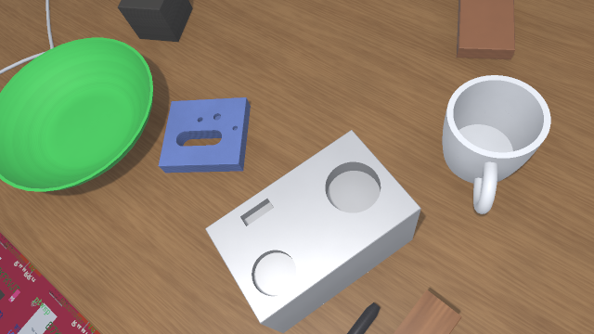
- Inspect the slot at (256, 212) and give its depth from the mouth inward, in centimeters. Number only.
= 0.8
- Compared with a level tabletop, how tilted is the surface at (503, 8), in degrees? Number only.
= 0
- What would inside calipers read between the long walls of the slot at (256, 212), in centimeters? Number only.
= 0.9
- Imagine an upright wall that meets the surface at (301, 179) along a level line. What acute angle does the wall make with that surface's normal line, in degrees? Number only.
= 0
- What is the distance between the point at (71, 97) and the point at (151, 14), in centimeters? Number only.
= 13.2
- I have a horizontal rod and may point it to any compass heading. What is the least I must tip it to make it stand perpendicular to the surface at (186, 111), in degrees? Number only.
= 90
